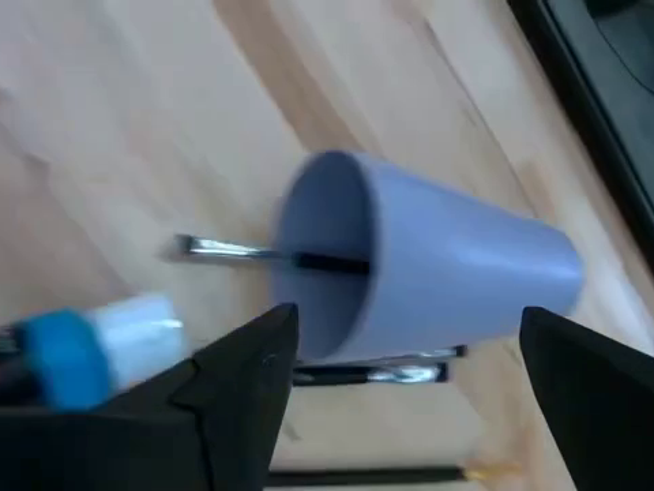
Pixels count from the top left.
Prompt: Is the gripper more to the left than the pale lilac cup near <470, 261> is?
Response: Yep

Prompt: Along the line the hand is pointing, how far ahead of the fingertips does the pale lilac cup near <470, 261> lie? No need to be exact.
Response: 5 cm

